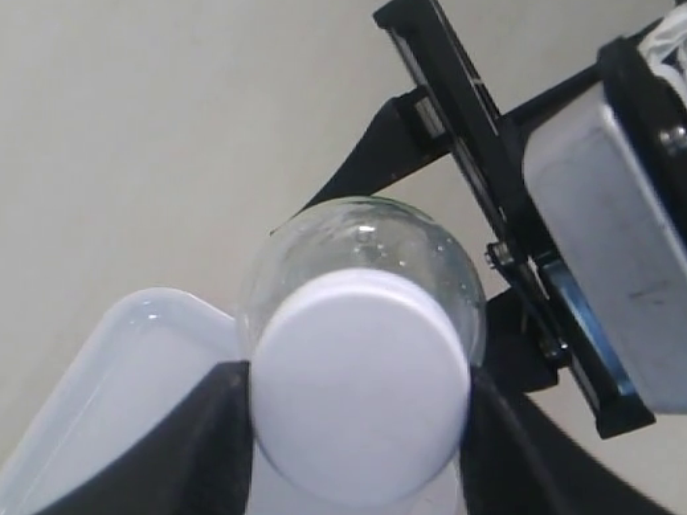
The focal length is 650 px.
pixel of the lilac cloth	Not in the image
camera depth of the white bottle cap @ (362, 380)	10.6 centimetres
